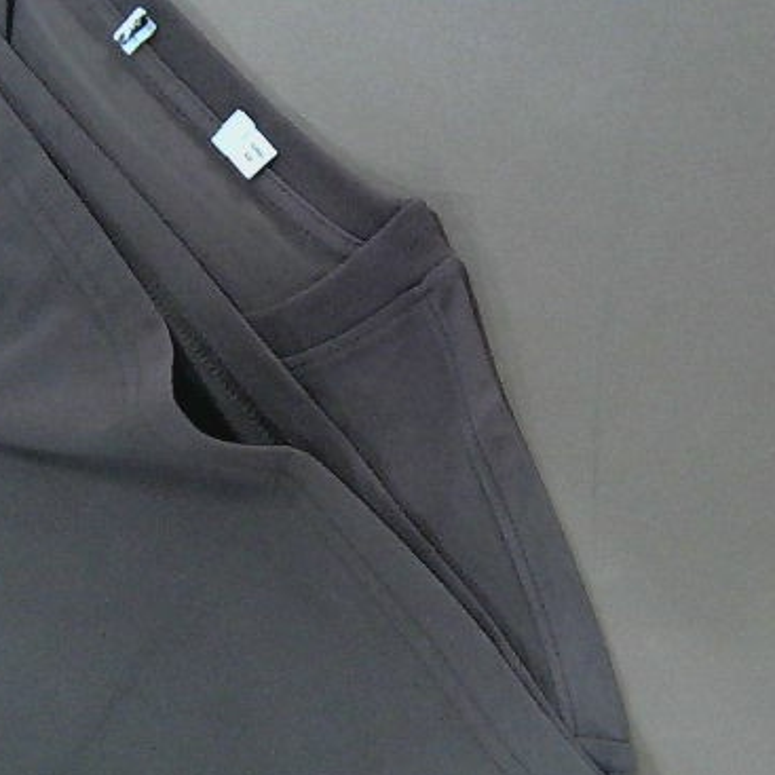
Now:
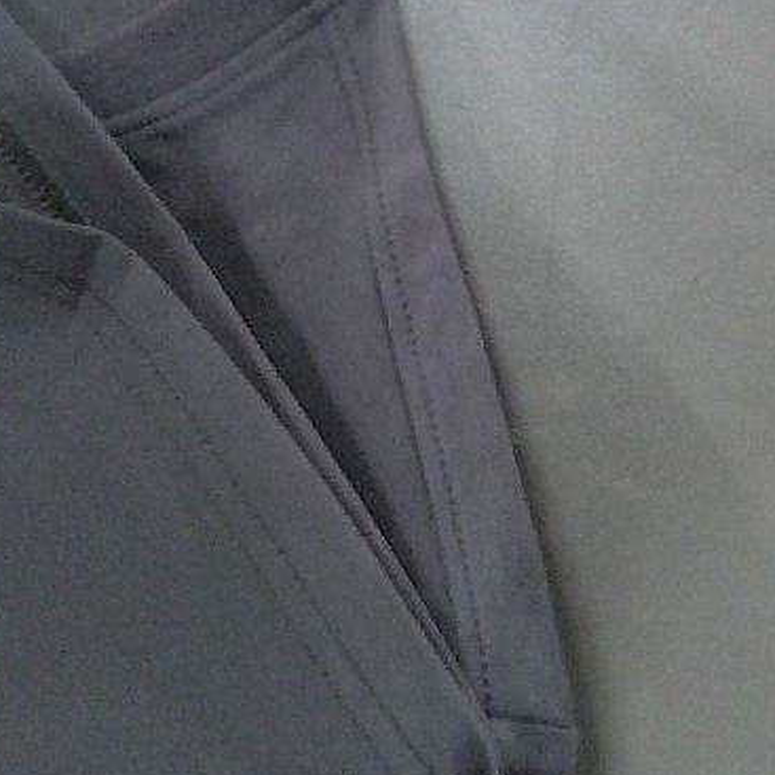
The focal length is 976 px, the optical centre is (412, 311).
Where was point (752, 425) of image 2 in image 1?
[738, 590]
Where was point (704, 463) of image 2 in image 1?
[704, 614]
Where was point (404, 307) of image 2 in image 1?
[498, 497]
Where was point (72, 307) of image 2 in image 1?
[287, 483]
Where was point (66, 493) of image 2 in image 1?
[289, 603]
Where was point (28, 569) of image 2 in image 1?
[268, 650]
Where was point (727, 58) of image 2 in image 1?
[715, 334]
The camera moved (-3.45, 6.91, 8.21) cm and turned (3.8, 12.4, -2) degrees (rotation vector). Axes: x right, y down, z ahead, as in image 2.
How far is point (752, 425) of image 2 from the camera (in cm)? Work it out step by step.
In image 1: (738, 590)
Lens distortion: small
With the camera's turn undone = (738, 590) rotated by (-3.8, -12.4, 2) degrees = (510, 654)
Shift in x = 510 - 752 = -242 px
Pixels from centre = 510 - 412 = 98 px
Depth = (focal length * move right - pixels from centre * move ahead) / shift = (976 * (-3.45) - 98 * 8.21) / (-242) = (-3367.2 - 804.58) / (-242) = -4171.78 / (-242) = 17.2 cm
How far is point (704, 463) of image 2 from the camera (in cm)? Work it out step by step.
In image 1: (704, 614)
Lens distortion: small
With the camera's turn undone = (704, 614) rotated by (-3.8, -12.4, 2) degrees = (477, 680)
Shift in x = 477 - 704 = -227 px
Pixels from centre = 477 - 412 = 65 px
Depth = (focal length * move right - pixels from centre * move ahead) / shift = (976 * (-3.45) - 65 * 8.21) / (-227) = (-3367.2 - 533.65) / (-227) = -3900.85 / (-227) = 17.2 cm
